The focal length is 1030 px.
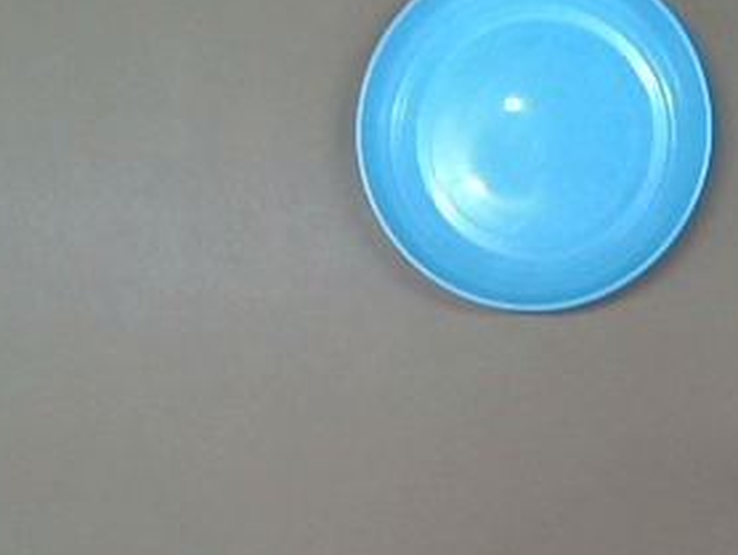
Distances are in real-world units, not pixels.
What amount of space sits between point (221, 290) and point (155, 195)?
0.226 feet

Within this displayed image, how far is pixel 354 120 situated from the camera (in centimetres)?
62.8

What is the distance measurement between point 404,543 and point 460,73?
27.8 cm

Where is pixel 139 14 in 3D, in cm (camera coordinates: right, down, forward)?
(-13.2, -15.1, 65.2)

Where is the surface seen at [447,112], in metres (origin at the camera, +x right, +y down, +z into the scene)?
(0.047, -0.093, 0.610)

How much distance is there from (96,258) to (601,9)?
0.330 meters

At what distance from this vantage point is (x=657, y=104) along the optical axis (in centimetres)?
59.0

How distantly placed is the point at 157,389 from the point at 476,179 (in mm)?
230

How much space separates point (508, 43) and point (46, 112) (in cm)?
27.8

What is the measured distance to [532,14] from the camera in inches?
23.70

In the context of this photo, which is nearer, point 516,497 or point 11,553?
point 516,497

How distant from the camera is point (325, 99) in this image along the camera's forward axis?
0.632m

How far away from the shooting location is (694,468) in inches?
23.07

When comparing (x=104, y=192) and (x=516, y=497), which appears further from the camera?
(x=104, y=192)

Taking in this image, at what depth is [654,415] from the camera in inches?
23.28

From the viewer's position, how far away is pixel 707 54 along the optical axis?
597mm

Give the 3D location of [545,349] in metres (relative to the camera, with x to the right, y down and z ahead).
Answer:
(0.105, 0.043, 0.604)

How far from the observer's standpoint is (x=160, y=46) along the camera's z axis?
2.129ft

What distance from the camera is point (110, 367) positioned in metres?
0.646

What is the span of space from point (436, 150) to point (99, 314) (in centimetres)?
22.7

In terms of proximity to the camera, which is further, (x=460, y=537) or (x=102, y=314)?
(x=102, y=314)
